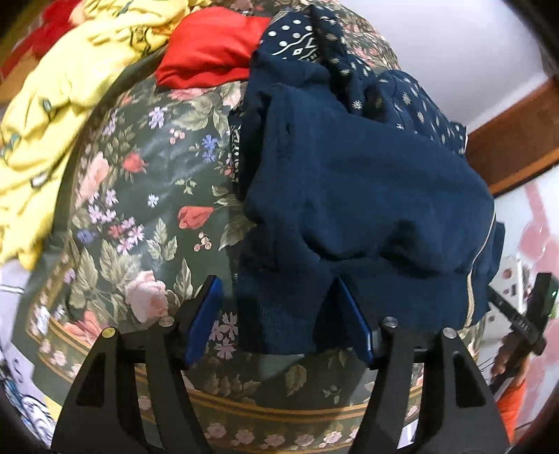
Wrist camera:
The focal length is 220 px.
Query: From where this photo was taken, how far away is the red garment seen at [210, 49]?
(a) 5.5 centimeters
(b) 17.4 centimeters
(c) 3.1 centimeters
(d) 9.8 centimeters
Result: b
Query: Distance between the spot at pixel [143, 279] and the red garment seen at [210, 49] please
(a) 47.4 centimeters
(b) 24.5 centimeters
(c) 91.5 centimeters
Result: b
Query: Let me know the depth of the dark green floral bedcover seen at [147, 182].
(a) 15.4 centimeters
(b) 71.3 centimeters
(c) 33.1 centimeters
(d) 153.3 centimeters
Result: a
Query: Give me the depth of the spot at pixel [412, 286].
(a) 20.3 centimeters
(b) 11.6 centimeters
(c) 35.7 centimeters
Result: b
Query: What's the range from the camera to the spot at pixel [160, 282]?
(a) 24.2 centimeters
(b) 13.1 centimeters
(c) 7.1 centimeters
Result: b
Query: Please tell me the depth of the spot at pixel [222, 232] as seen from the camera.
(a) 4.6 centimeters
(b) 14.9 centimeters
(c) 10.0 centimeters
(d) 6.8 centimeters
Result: b
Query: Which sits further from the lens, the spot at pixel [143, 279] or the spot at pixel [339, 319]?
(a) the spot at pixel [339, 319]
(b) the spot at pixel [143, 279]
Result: b
